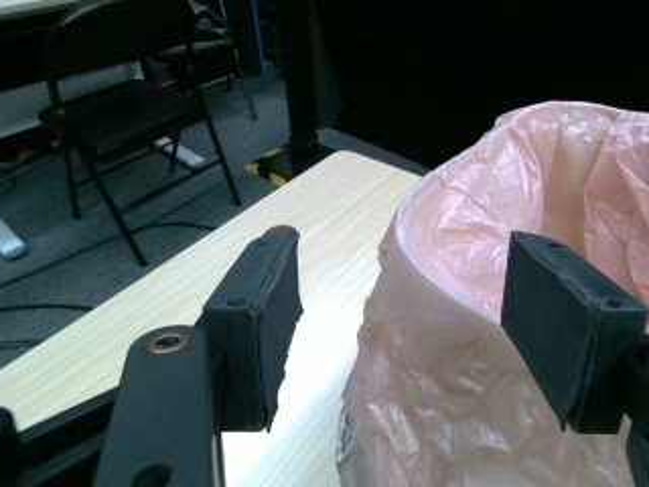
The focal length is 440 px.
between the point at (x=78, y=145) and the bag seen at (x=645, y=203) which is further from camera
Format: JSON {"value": "point at (x=78, y=145)"}
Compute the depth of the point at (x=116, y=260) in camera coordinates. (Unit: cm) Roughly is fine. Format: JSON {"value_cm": 157}
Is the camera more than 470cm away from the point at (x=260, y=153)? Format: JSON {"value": false}
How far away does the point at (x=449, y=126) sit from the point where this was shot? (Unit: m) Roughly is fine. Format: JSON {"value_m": 1.47}
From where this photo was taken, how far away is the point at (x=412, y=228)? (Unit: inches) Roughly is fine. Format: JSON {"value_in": 6}
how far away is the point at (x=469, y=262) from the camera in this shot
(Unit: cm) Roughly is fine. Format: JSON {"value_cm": 16}
